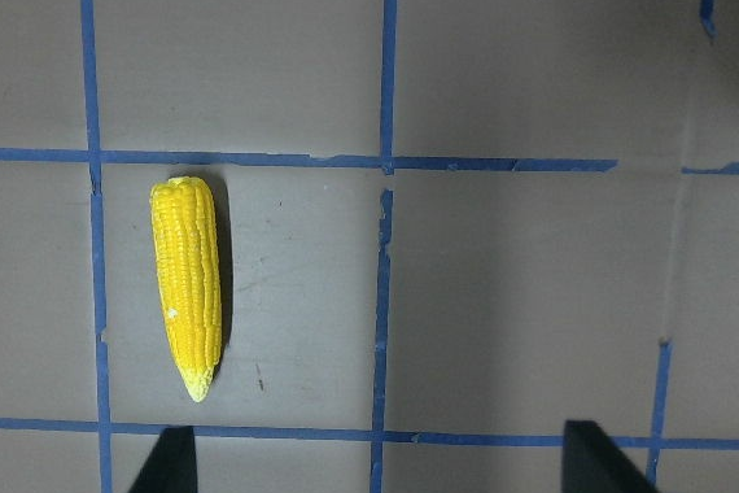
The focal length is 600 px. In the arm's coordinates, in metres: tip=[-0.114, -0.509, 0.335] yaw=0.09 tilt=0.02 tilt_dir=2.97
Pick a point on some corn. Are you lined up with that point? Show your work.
Corn: pixel (184, 227)
Going straight down, the gripper lands at: (352, 247)
Offset right in the picture ≈ -0.127 m
Offset up in the picture ≈ 0.025 m
Picture right, in the arm's axes = (cos(yaw), sin(yaw)) = (cos(0.09), sin(0.09)) = (0.996, 0.090)
Picture up, in the arm's axes = (-sin(yaw), cos(yaw)) = (-0.090, 0.996)
Move = offset right × picture right + offset up × picture up = -0.127 × (0.996, 0.090) + 0.025 × (-0.090, 0.996) = (-0.129, 0.013) m
Goal = tip + move = (-0.114, -0.509) + (-0.129, 0.013) = (-0.243, -0.496) m
Distance to move = √((-0.129)² + 0.013²) = 0.130 m
Lined up (within 0.02 m)? 0.130 ≥ 0.02, so no
